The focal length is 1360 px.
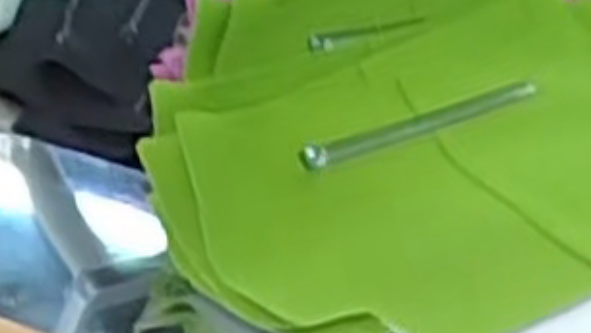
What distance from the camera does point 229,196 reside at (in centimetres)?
58.7

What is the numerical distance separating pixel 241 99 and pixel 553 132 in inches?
6.50

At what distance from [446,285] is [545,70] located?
0.146 meters

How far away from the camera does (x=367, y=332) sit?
1.798 feet

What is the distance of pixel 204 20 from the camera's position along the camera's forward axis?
628 mm

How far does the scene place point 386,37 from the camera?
27.95 inches

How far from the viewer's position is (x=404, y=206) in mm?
626

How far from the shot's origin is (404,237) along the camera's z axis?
2.039ft

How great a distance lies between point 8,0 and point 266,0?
257 millimetres

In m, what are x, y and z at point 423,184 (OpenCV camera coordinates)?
(0.060, 0.009, 0.638)

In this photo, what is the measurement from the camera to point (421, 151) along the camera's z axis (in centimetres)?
65.3

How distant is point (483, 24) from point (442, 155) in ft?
0.361

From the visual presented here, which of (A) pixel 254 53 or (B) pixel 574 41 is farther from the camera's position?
(B) pixel 574 41

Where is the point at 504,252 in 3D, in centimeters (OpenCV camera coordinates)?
(9.8, 4.1, 63.5)

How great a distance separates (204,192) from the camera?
584 millimetres

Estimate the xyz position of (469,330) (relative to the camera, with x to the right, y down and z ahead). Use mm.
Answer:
(81, 76, 632)

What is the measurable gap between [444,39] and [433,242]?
0.143 metres

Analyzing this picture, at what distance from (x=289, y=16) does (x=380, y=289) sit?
0.142 meters

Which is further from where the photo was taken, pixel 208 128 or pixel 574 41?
pixel 574 41

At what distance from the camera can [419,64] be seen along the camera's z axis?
70.0 cm
